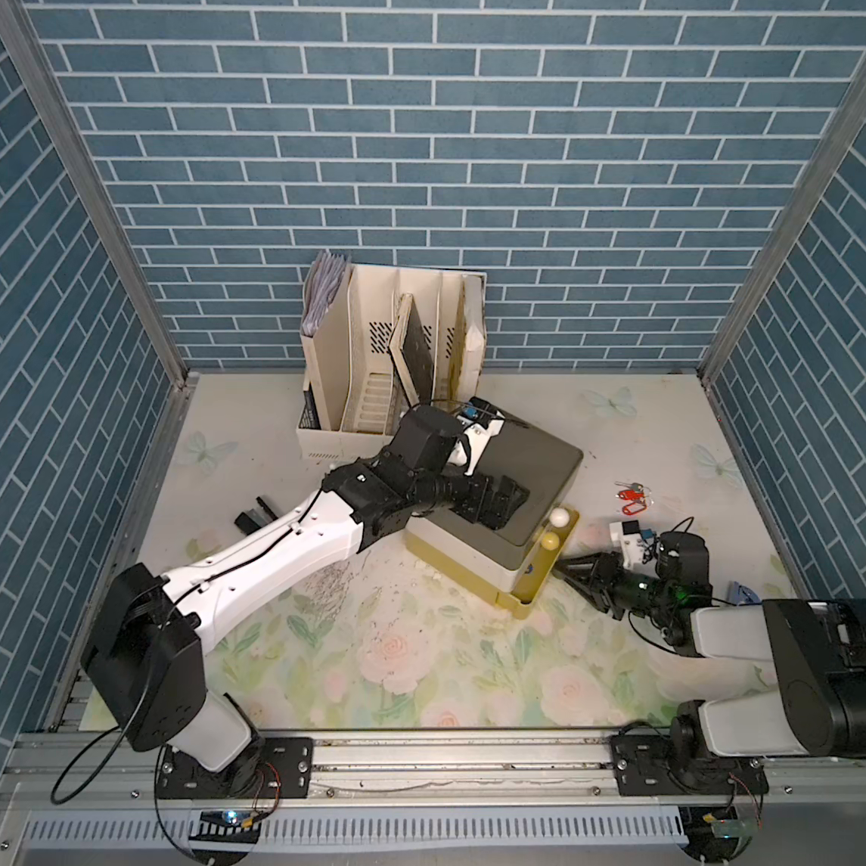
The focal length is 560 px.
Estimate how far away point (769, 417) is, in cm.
106.6
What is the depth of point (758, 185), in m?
0.950
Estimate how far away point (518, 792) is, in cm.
74.5
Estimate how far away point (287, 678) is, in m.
0.833
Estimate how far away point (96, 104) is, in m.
0.840
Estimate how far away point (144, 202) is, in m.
0.962
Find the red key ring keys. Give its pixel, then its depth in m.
(634, 492), 1.049 m
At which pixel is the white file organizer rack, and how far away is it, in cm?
(390, 341), 99.3 cm
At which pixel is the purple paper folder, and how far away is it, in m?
(326, 274), 0.965 m
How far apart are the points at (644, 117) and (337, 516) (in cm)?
77.5
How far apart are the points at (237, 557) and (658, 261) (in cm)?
94.0
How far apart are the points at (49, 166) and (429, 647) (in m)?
0.939
